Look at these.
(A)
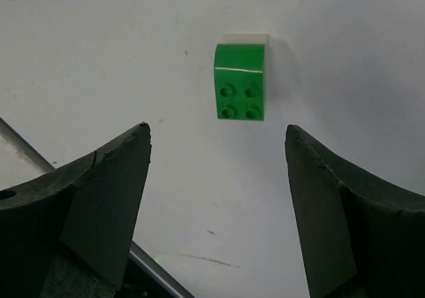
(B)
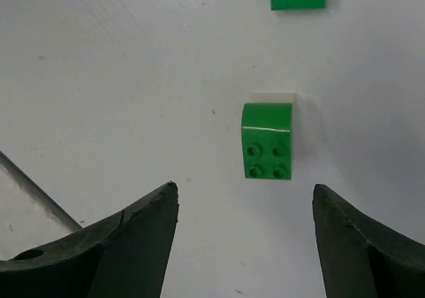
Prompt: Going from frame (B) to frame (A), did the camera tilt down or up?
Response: down

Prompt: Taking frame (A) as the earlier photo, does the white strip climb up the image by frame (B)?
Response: no

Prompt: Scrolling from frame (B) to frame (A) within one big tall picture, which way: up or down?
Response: down

